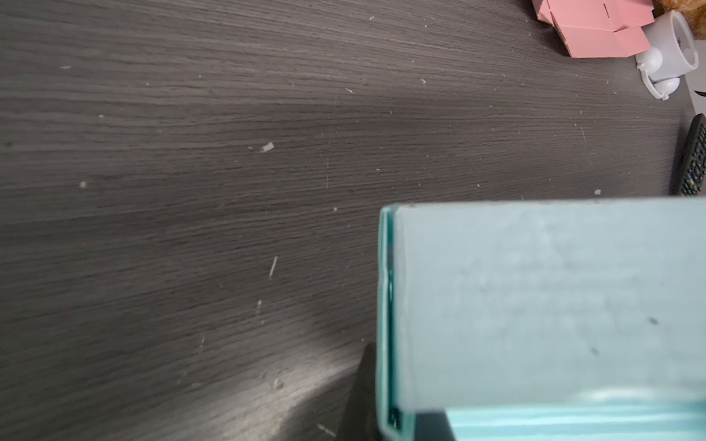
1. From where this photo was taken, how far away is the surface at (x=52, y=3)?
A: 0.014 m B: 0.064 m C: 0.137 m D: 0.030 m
C: 0.137 m
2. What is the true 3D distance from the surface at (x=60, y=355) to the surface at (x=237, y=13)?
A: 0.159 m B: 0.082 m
A: 0.159 m
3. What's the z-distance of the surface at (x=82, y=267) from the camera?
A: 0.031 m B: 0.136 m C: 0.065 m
B: 0.136 m
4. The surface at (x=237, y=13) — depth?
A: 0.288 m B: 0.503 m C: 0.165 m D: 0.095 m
C: 0.165 m
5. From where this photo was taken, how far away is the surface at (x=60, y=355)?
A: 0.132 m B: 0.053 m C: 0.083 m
A: 0.132 m
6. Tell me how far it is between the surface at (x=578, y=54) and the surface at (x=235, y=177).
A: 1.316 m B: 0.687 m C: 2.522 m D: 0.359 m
D: 0.359 m
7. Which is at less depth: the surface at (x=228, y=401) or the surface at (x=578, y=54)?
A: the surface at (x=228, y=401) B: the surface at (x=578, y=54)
A: the surface at (x=228, y=401)
